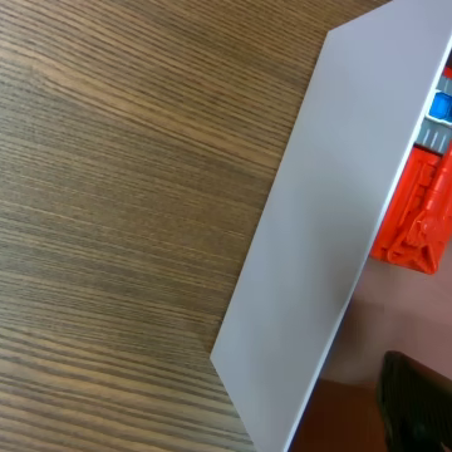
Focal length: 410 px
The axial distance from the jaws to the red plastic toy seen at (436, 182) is 82 mm.
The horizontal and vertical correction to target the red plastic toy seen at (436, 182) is 101 mm right and 17 mm up.
